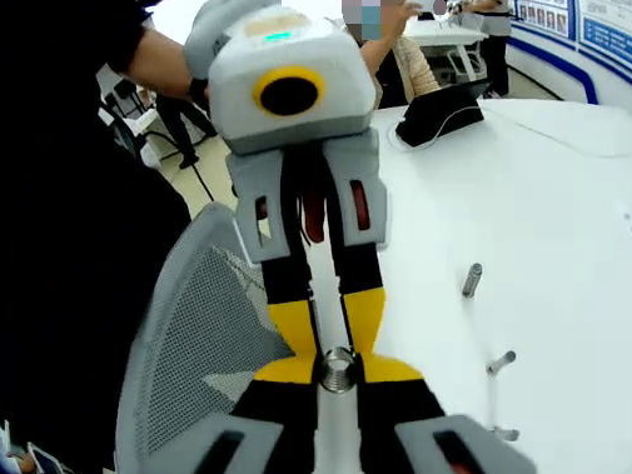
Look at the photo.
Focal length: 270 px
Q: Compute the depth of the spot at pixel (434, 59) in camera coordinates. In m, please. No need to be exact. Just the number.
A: 1.60
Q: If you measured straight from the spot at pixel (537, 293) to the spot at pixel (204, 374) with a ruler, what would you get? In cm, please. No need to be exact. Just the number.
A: 41
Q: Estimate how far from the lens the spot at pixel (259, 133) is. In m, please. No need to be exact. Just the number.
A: 0.11
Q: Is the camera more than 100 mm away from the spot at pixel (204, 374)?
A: yes
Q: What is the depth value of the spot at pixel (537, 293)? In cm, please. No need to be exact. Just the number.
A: 24
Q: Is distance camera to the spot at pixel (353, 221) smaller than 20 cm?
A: yes
